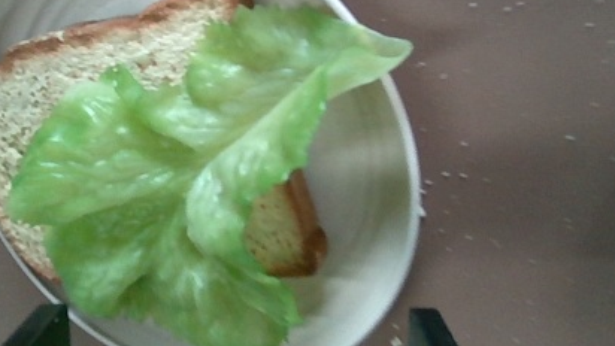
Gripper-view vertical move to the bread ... Up.
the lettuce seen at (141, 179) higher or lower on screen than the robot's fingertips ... Higher.
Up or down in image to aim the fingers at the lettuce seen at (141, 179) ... Up.
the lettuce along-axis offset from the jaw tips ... 3 cm.
